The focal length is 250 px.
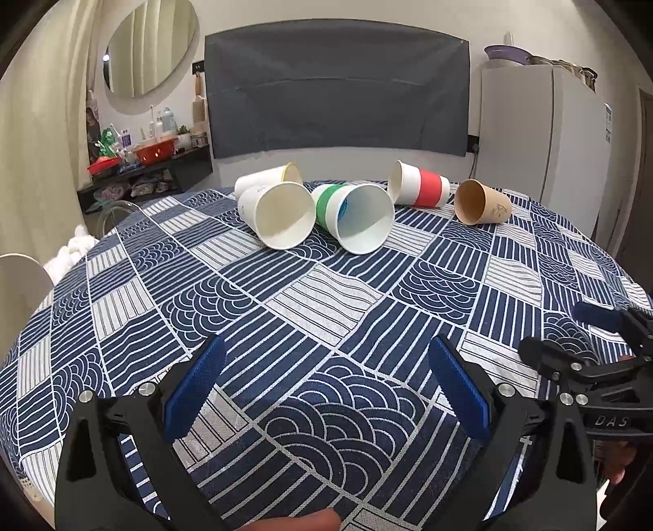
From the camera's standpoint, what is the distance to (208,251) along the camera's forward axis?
0.278m

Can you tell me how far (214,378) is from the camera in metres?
0.095

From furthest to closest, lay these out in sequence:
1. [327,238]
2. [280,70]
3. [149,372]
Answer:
[280,70] > [327,238] > [149,372]

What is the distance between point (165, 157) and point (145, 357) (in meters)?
0.822

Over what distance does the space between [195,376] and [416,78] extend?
1.168 meters

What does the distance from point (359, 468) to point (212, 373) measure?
0.285ft

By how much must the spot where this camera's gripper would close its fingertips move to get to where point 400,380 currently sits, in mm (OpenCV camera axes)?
(47, 36, 10)

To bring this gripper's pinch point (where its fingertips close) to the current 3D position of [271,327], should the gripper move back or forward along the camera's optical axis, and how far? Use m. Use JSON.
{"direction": "forward", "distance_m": 0.051}

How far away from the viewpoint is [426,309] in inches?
7.58

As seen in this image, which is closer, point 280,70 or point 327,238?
point 327,238

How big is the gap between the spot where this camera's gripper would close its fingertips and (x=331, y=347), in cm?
4.1

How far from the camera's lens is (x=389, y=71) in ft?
2.535

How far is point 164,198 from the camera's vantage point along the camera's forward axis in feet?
1.563

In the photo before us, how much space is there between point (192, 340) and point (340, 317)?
0.381ft

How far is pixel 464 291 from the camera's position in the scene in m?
0.210

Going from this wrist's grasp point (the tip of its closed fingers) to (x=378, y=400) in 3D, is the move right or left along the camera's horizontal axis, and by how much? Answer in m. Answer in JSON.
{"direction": "right", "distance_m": 0.031}

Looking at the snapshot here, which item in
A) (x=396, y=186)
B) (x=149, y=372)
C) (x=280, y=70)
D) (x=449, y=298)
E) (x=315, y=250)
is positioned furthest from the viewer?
(x=280, y=70)

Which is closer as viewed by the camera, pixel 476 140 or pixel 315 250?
pixel 315 250

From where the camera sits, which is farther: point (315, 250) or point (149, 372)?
point (315, 250)

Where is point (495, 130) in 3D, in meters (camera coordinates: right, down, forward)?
(0.738, -0.588, 0.784)

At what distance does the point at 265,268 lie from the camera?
246 millimetres

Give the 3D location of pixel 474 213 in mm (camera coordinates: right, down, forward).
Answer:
(232, -81, 334)

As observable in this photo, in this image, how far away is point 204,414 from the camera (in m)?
0.118

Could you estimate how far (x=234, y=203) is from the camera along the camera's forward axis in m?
0.413

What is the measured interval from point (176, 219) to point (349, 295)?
1.096 ft

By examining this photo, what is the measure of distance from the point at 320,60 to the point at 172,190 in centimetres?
76.6

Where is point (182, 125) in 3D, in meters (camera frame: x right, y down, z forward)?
(-0.634, -0.623, 0.855)
